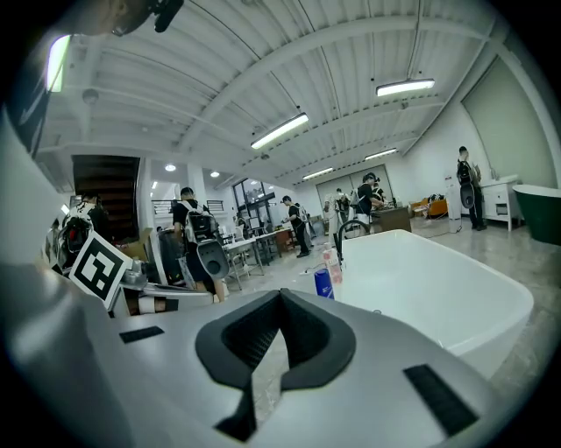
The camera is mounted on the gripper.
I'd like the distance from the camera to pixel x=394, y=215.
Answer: 5.5 ft
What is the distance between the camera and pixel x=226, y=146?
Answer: 8.3 ft
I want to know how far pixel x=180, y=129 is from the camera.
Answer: 5.3 ft
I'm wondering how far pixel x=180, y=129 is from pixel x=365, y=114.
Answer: 11.7 ft
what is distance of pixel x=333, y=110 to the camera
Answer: 6.8 ft
